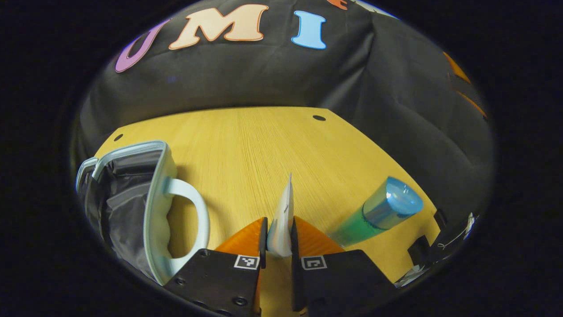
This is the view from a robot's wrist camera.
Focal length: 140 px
Which has the larger distance to the camera, the pale wooden worktop located at 264,149 or the spot at 358,91? Answer: the spot at 358,91
What's the distance from my viewpoint to the spot at 383,143 in centimetres? Answer: around 69.6 cm
The spot at 319,62 — depth in centimetres? Answer: around 47.5 cm
dist the spot at 388,114 to the pale wooden worktop located at 264,149 in centimetres? Answer: around 74.5 cm
How far from the camera would you say the spot at 388,114 is in centimetres? Answer: around 59.8 cm
